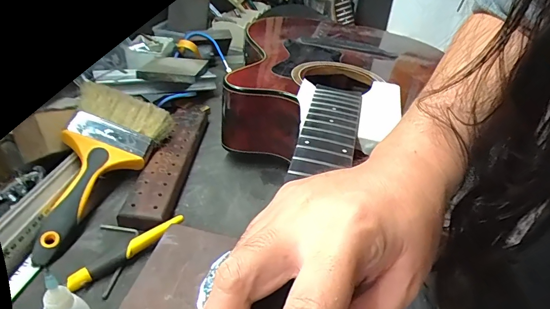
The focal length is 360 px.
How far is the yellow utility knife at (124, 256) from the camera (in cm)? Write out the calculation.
Edge pixels: (66, 286), (184, 218)
Actual size across the view ≈ 13.5 cm
Size in pixels = sqrt((184 - 66)^2 + (286 - 218)^2) = 136 px
Depth = focal length * actual size / size in pixels = 360 * 13.5 / 136 = 35.7 cm
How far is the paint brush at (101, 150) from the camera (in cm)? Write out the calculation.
Edge pixels: (117, 89), (45, 266)
Actual size across the view ≈ 22.2 cm
Size in pixels = sqrt((117 - 45)^2 + (266 - 89)^2) = 191 px
Depth = focal length * actual size / size in pixels = 360 * 22.2 / 191 = 41.8 cm
